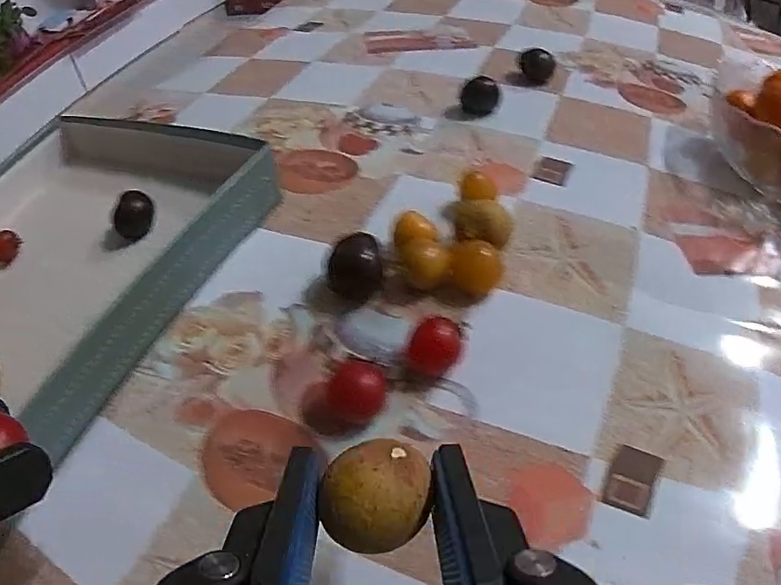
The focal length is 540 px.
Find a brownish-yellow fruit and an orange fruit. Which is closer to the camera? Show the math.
Brownish-yellow fruit: pixel (373, 499), depth ≈ 10.3 cm
Orange fruit: pixel (475, 259), depth ≈ 21.7 cm
Comparison: 10.3 < 21.7
Closer: brownish-yellow fruit
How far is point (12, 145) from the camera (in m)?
1.459
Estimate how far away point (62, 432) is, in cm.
18.9
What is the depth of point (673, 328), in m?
0.204
